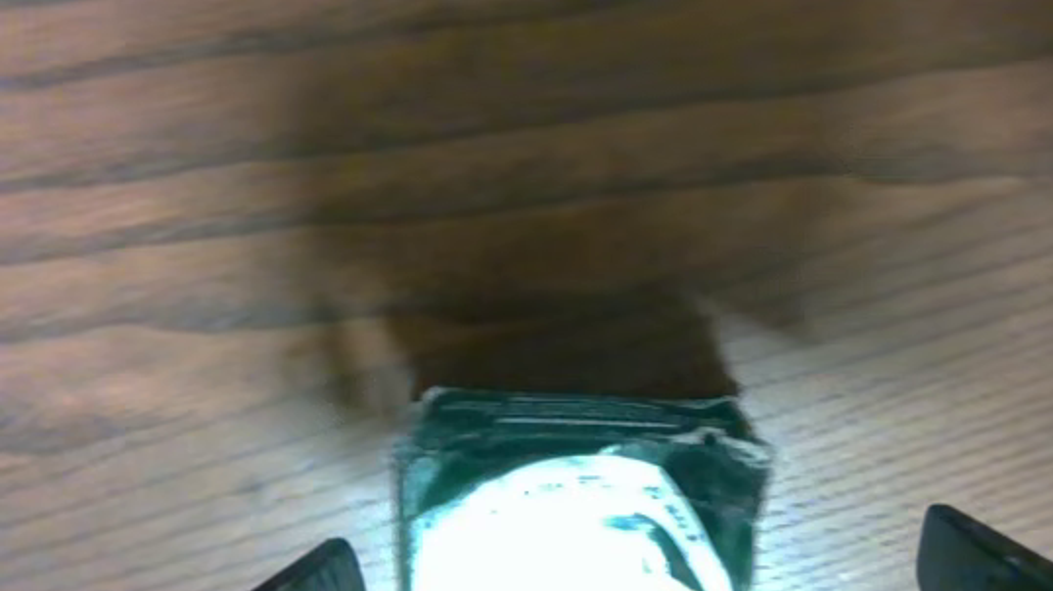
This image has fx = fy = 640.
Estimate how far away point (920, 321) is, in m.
0.130
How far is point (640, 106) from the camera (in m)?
0.116
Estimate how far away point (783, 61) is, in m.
0.117
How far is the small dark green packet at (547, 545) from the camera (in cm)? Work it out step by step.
True size ≈ 5.8 cm
Edges: (402, 545), (752, 545)
Size in the image = 752 - 402 = 350 px
Depth = focal length * true size / size in the image = 640 * 5.8 / 350 = 10.6 cm
